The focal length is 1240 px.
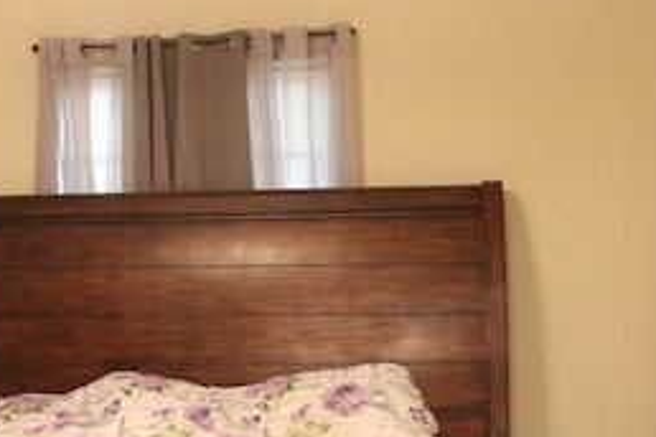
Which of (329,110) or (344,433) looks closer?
(344,433)

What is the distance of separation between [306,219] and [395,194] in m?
0.31

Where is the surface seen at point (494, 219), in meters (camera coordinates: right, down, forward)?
(0.55, 0.01, 4.25)

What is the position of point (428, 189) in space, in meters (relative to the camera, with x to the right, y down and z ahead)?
(0.34, -0.10, 4.31)

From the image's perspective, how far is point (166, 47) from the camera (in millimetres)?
4494

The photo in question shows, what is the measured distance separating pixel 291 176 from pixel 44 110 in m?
0.94

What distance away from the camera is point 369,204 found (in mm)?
4275

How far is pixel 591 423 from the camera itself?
4.49 meters

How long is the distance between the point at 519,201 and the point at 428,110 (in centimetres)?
46

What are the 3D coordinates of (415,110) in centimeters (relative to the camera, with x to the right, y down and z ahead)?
(31, -39, 453)

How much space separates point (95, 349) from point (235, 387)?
51 cm

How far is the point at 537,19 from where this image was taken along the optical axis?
4.52 m

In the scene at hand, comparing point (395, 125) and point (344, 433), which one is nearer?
point (344, 433)

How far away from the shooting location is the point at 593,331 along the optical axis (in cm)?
450

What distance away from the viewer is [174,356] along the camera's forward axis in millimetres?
4239

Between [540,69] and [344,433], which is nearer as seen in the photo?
[344,433]

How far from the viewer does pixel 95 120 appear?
14.9ft

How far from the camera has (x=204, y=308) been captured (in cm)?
424

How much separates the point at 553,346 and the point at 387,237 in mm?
745

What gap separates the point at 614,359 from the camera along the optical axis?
449 centimetres

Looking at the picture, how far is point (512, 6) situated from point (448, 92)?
1.23ft
